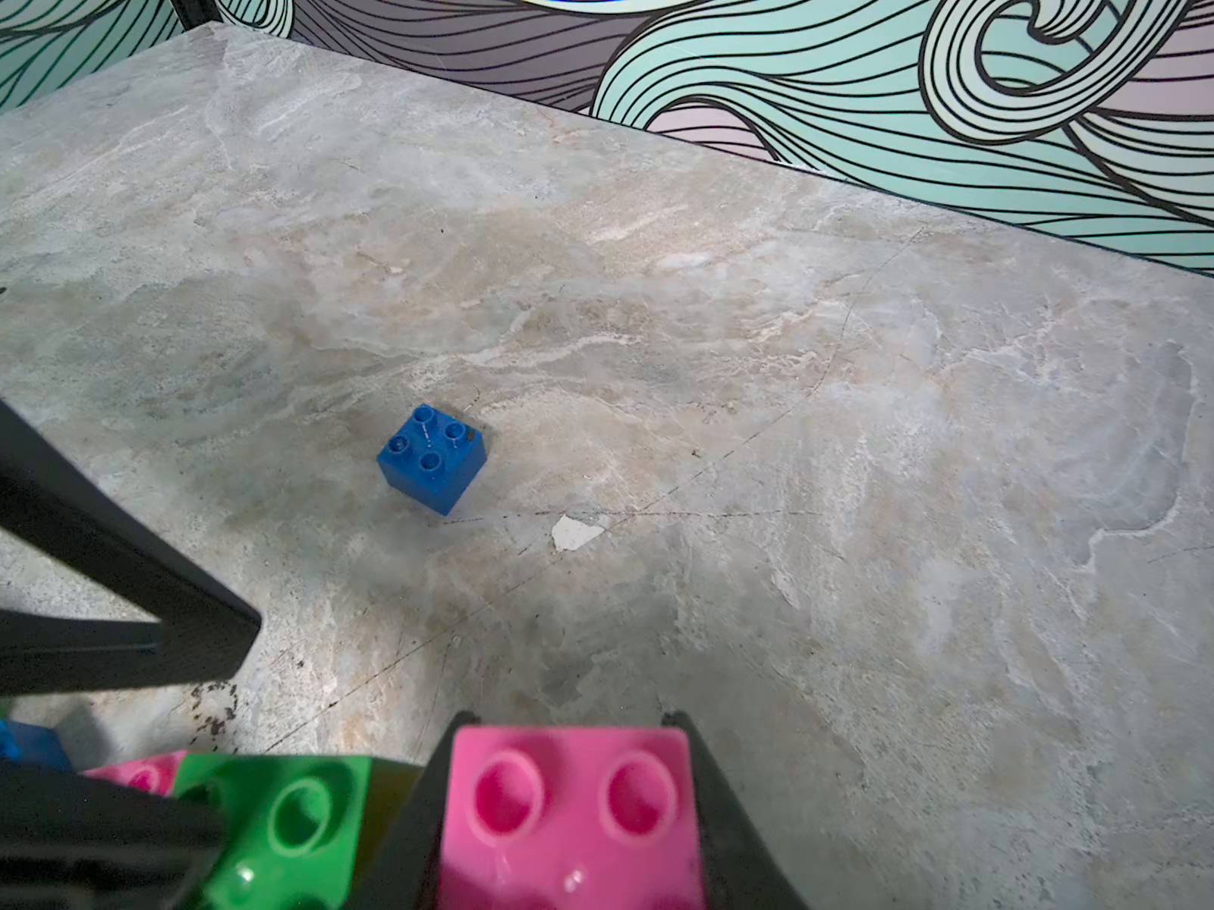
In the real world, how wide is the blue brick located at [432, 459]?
I'd put it at 3.6cm.
